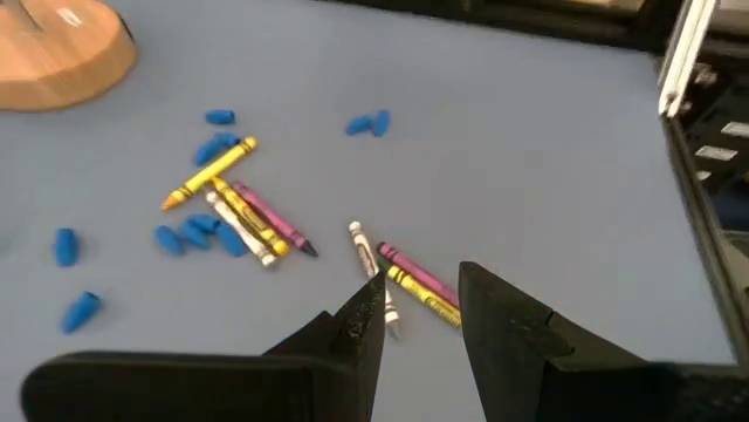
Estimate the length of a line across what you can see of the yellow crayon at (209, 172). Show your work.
Physical size ≈ 8.9 cm
Edges: (161, 209), (253, 139)
Size in pixels = √((253 − 161)² + (209 − 139)²) = 116 px
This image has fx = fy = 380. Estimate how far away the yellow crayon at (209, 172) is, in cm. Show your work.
Distance = focal length × physical size / size in pixels = 380 × 8.9 / 116 = 29.2 cm
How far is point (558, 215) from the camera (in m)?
0.303
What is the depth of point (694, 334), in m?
0.253
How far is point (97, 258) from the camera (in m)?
0.254
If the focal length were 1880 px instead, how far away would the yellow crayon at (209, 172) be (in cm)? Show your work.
Distance = focal length × physical size / size in pixels = 1880 × 8.9 / 116 = 144.2 cm
